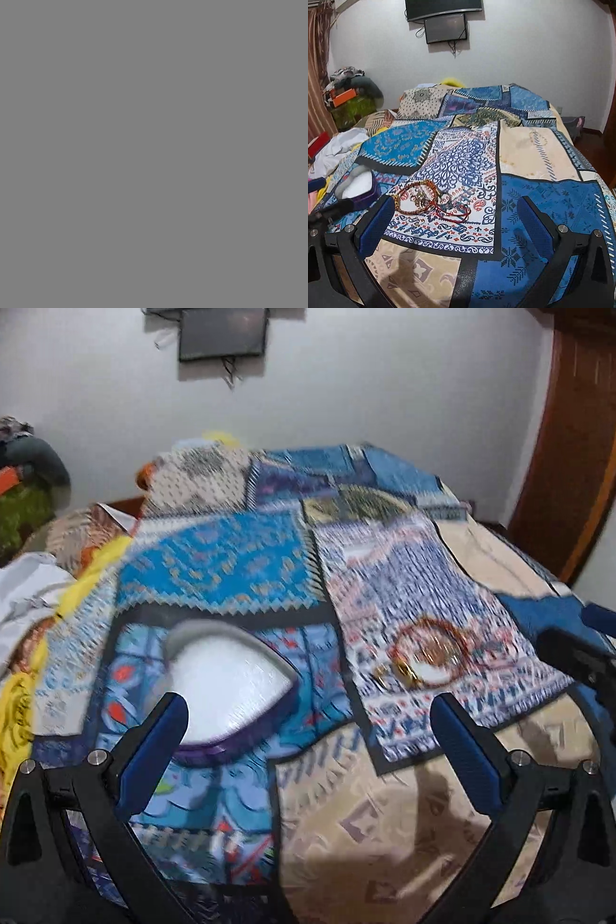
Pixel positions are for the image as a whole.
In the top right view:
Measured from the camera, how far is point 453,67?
129.4 centimetres

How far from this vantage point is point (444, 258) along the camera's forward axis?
10.6cm

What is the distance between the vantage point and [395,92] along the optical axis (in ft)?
4.918

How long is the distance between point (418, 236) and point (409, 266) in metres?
0.038

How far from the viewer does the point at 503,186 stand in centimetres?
19.3

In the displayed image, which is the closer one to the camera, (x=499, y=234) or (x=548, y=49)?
(x=499, y=234)

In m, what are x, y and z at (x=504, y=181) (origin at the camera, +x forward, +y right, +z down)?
(0.200, 0.061, 0.039)

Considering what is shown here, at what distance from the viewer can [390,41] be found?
3.621ft

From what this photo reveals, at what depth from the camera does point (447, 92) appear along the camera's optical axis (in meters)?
0.702

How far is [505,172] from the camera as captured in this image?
21.9cm

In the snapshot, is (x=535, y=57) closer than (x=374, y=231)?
No

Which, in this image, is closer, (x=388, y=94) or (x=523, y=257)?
(x=523, y=257)

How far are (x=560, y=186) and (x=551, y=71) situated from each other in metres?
1.515

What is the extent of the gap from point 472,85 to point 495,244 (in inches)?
59.13

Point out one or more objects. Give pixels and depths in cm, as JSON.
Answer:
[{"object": "bed", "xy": [542, 146], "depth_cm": 30.1}]

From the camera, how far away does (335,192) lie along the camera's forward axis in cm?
19.9

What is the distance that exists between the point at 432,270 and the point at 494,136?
0.868 feet

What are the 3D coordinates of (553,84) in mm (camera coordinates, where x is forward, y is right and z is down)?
(1217, 989, -736)
